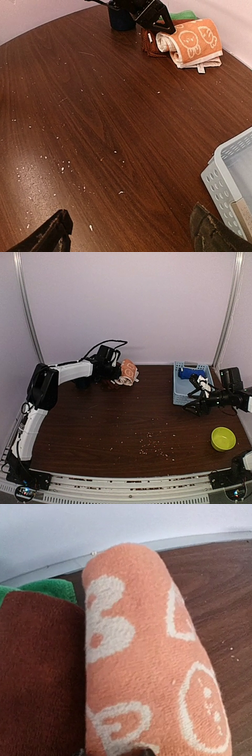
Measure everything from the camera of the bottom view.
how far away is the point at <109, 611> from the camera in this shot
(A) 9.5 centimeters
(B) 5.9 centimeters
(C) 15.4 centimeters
(A) 9.5 centimeters
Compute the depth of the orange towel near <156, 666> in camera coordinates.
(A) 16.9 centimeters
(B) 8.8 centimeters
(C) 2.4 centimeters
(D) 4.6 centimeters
(B) 8.8 centimeters
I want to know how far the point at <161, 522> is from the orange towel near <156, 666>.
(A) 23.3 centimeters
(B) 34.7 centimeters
(A) 23.3 centimeters
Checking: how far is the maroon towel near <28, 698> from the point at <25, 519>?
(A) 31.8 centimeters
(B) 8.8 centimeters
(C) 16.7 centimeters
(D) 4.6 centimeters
(C) 16.7 centimeters
